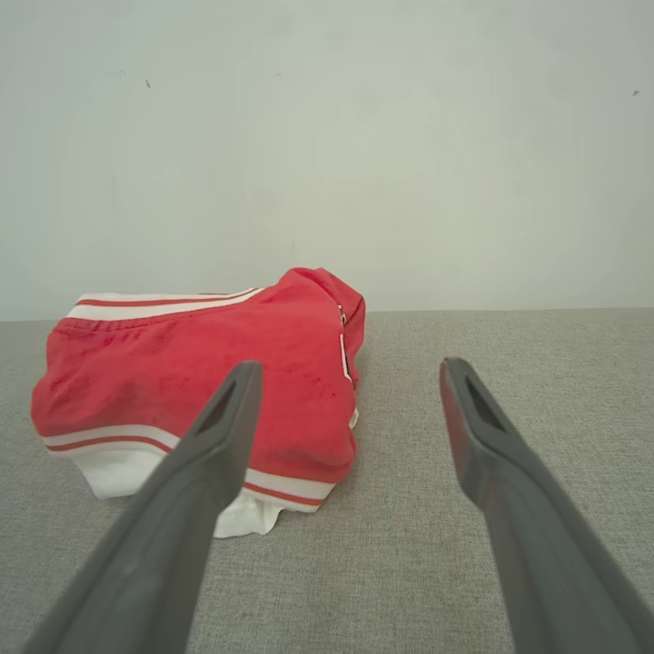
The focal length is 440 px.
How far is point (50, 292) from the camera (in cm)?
67.8
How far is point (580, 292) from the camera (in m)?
0.596
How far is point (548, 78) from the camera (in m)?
0.492
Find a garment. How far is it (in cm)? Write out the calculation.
Position in the image: (145, 351)
Endpoints: (32, 401), (354, 401)
Span in pixels = 354 - 32 = 322 px
True span ~ 15.3 cm
Distance = focal length * true span / span in pixels = 440 * 15.3 / 322 = 20.9 cm
